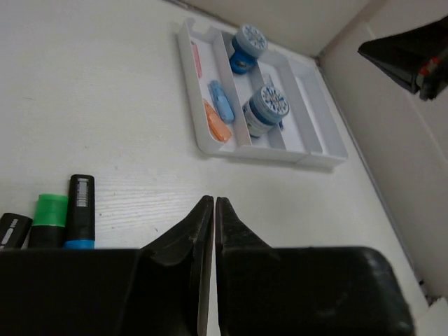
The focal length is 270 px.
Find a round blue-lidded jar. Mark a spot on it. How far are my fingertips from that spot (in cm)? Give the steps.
Where the fingertips would meet: at (215, 201), depth: about 14.9 cm
Round blue-lidded jar: at (267, 108), depth: about 44.1 cm
Forward = object depth - fingertip depth = 44.1 - 14.9 = 29.2 cm
Right of the fingertips: about 7.2 cm
Down from the fingertips: about -11.9 cm
Total distance = sqrt(forward^2 + right^2 + down^2) = sqrt(29.2^2 + 7.2^2 + (-11.9)^2) = 32.3 cm
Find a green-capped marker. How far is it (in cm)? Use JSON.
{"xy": [47, 234], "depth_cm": 25.2}
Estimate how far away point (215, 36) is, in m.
0.55
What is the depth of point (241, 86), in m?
0.55
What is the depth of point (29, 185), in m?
0.27
